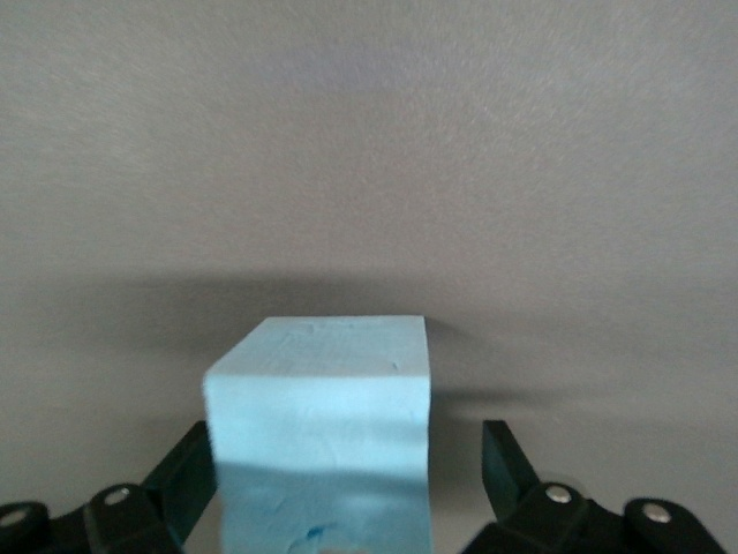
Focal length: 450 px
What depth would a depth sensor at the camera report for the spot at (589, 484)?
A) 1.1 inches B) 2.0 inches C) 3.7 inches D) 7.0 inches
D) 7.0 inches
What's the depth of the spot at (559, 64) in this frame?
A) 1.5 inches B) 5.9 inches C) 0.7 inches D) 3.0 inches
B) 5.9 inches
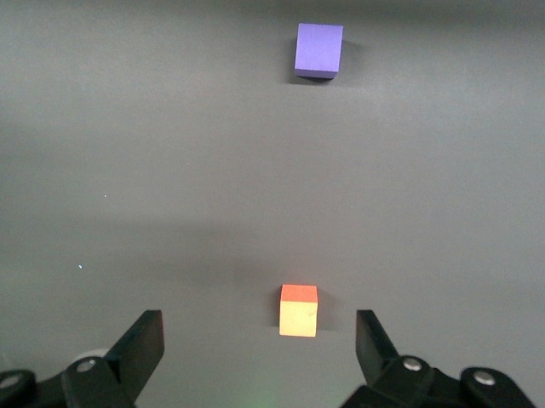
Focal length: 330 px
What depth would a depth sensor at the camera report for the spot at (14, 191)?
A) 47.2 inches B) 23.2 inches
B) 23.2 inches
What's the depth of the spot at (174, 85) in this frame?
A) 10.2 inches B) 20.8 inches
B) 20.8 inches
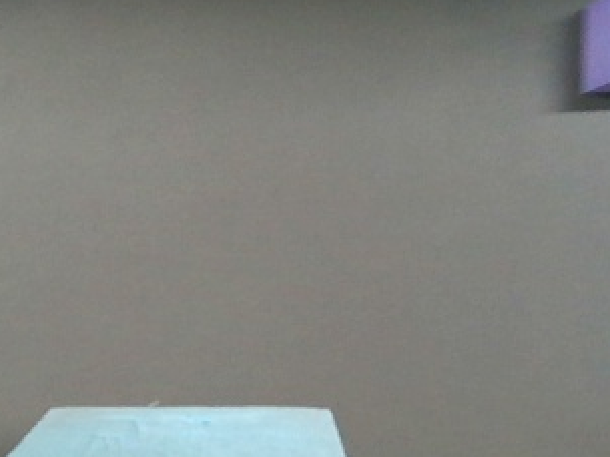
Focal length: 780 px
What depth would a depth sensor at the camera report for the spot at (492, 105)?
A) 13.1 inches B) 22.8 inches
B) 22.8 inches
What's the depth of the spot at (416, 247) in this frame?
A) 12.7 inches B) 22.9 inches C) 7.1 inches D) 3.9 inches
B) 22.9 inches
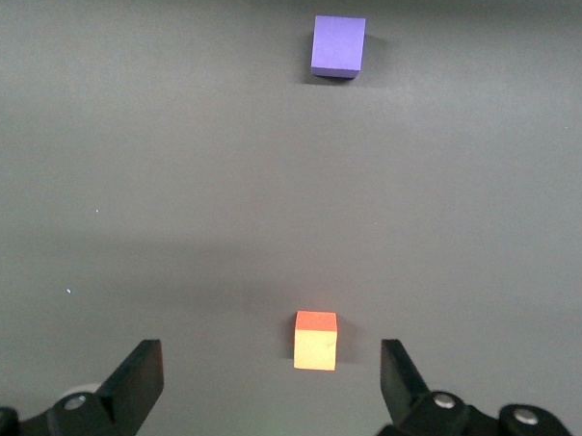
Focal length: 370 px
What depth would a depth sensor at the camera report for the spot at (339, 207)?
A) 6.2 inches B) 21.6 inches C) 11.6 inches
B) 21.6 inches
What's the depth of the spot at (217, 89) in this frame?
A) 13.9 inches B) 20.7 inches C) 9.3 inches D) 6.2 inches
B) 20.7 inches
